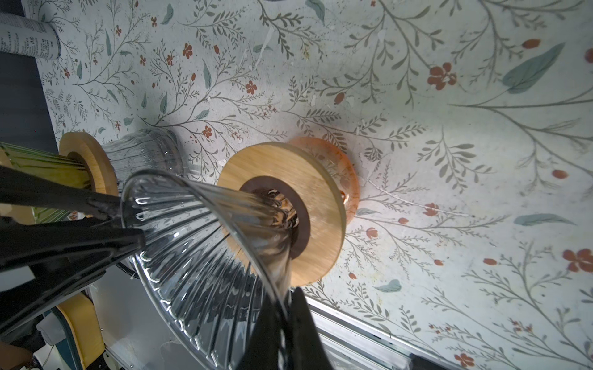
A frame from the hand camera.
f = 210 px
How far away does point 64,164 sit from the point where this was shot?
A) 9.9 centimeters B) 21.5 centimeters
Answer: B
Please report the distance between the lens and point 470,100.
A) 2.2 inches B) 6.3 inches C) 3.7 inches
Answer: B
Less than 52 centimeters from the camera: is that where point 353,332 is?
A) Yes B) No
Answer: A
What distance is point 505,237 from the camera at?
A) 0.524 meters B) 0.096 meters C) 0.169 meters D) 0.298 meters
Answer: C
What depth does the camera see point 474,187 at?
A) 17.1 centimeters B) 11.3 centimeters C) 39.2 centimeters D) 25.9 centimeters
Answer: A
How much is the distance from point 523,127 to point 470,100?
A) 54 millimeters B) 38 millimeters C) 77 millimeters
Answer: B
